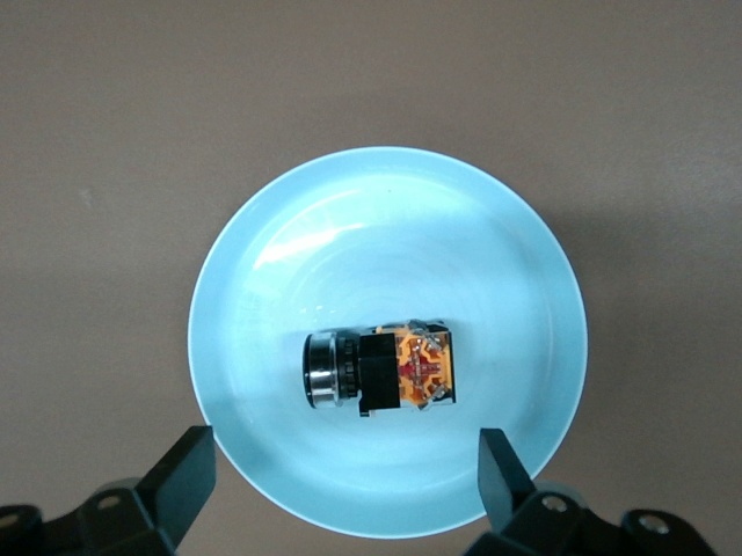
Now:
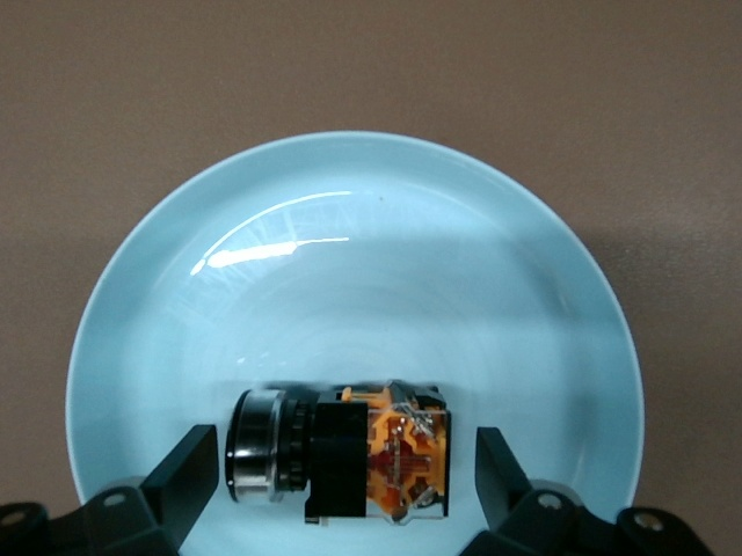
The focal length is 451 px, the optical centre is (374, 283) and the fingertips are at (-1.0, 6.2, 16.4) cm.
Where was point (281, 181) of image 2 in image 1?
[317, 186]
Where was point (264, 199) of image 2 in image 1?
[307, 200]
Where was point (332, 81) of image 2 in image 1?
[345, 110]
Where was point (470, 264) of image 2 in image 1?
[458, 232]
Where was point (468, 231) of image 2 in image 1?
[455, 208]
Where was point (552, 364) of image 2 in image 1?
[523, 300]
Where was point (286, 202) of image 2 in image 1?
[323, 200]
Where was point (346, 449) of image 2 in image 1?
[383, 363]
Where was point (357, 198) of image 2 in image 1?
[373, 192]
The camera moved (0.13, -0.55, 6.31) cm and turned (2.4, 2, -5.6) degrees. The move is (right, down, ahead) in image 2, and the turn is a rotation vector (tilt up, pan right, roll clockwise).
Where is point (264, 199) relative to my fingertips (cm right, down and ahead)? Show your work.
Match in image 1: (307, 200)
Lens distortion: small
Corrected for the turn = (307, 200) rotated by (-2.4, -2, 5.6) degrees = (299, 212)
Disparity in x = 299 − 264 = 35 px
Pixels from centre = 299 − 374 = -75 px
Depth = (focal length × move right − pixels from centre × move ahead) / disparity = (451 × 0.13 − (-75) × 6.31) / 35 = (58.63 − (-473.25)) / 35 = 531.88 / 35 = 15.2 cm
Right of the camera = (x − centre x) × depth / focal length = (264 − 374) × 15.2 / 451 = -3.7 cm
Down from the camera = (y − centre y) × depth / focal length = (199 − 283) × 15.2 / 451 = -2.8 cm
Offset = (right, down, depth) − fingertips = (-3.7, -2.8, 15.2) − (-1.0, 6.2, 16.4) = (-2.7, -9.0, -1.2) cm
Between the fingers? no
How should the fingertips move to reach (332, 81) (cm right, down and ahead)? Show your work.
Match in image 1: (345, 110)
Lens distortion: small
Corrected for the turn = (345, 110) rotated by (-2.4, -2, 5.6) degrees = (346, 128)
Disparity in y = 128 − 81 = 47 px
Pixels from centre = 128 − 283 = -155 px
Depth = (focal length × move down − pixels from centre × move ahead) / disparity = (451 × (-0.55) − (-155) × 6.31) / 47 = (-248.05 − (-978.05)) / 47 = 730 / 47 = 15.5 cm
Right of the camera = (x − centre x) × depth / focal length = (332 − 374) × 15.5 / 451 = -1.4 cm
Down from the camera = (y − centre y) × depth / focal length = (81 − 283) × 15.5 / 451 = -6.9 cm
Offset = (right, down, depth) − fingertips = (-1.4, -6.9, 15.5) − (-1.0, 6.2, 16.4) = (-0.4, -13.1, -0.9) cm
Between the fingers? no
